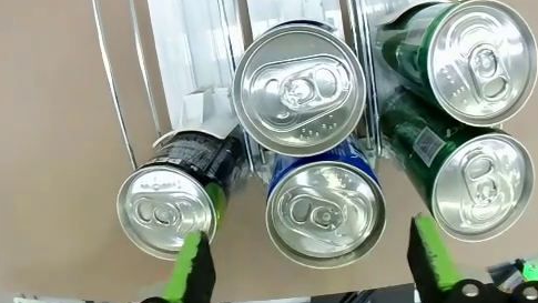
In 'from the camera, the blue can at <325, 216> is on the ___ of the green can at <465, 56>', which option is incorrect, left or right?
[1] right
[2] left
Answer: 1
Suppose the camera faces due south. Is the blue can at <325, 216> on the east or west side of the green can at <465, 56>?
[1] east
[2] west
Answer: 1
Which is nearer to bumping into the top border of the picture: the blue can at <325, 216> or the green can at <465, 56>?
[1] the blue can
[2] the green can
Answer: 2
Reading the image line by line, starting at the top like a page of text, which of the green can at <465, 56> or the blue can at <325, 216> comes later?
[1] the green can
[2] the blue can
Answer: 2
